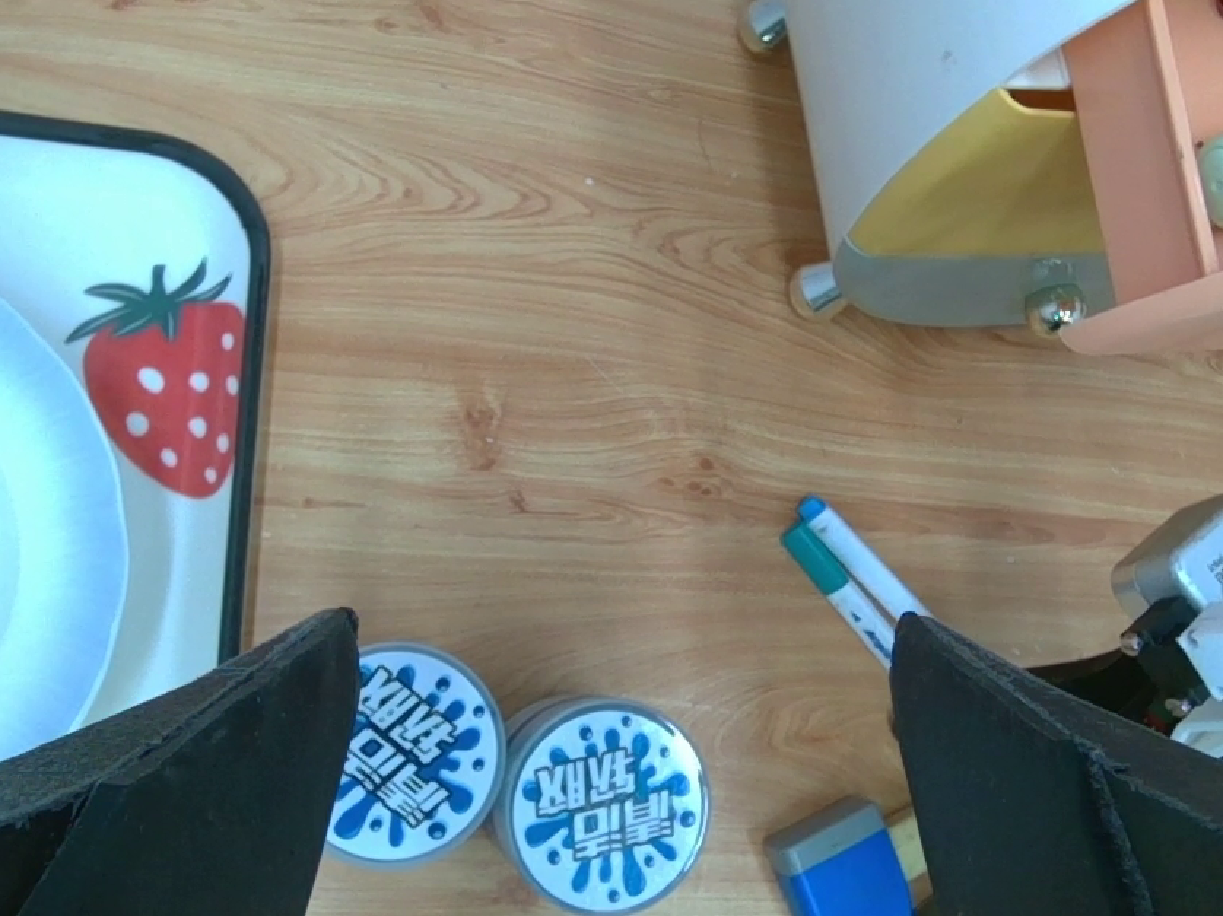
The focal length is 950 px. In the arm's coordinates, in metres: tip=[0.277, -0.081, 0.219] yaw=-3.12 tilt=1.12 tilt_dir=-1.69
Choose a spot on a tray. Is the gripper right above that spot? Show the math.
Tray: at (86, 216)
Spot straight below the gripper: (475, 692)
Gap right in the image ≈ -0.146 m
Gap up in the image ≈ 0.162 m
Image right, in the arm's axes = (cos(yaw), sin(yaw)) = (cos(-3.12), sin(-3.12)) = (-1.000, -0.022)
Image up, in the arm's axes = (-sin(yaw), cos(yaw)) = (0.022, -1.000)
Move = gap right × image right + gap up × image up = -0.146 × (-1.000, -0.022) + 0.162 × (0.022, -1.000) = (0.150, -0.159) m
New position = tip + move = (0.277, -0.081) + (0.150, -0.159) = (0.427, -0.240) m
Distance to move = √(0.150² + (-0.159)²) = 0.219 m
Lined up (within 0.02 m)? 0.219 ≥ 0.02, so no
